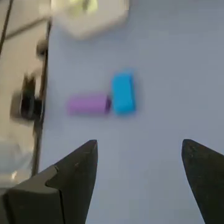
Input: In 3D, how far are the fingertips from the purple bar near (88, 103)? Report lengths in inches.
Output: 8.5 in
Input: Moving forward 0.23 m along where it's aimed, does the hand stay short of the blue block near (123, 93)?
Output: no
